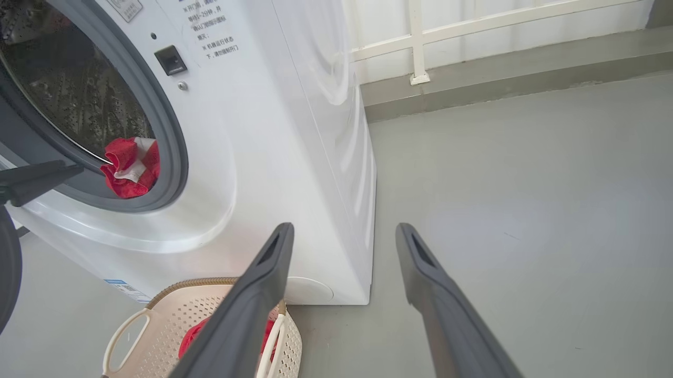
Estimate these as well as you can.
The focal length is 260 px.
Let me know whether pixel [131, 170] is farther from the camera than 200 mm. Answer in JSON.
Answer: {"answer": true}
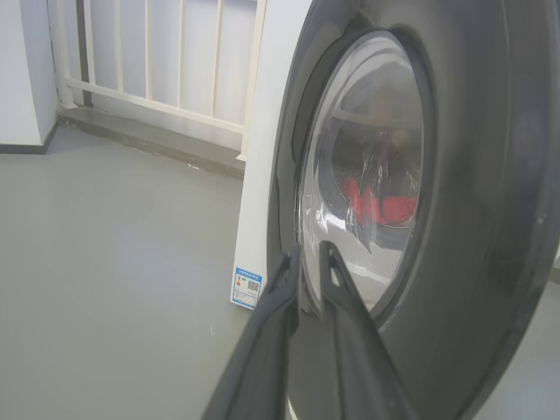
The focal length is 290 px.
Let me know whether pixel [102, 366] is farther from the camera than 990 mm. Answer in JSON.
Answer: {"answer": false}
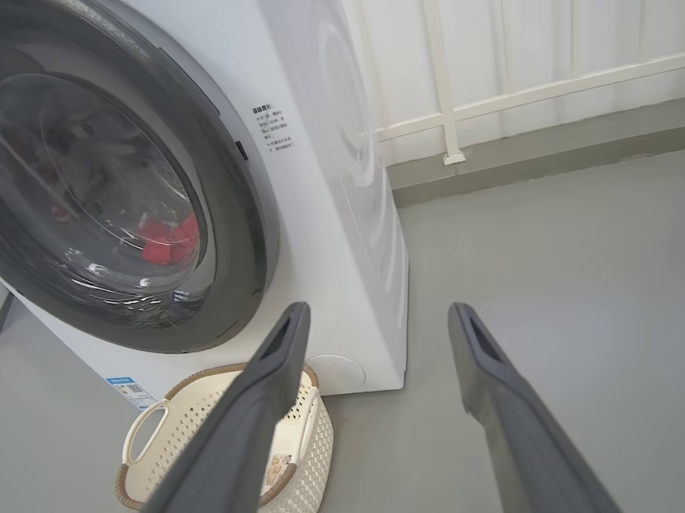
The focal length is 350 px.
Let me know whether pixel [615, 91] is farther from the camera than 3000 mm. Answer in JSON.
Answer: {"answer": false}
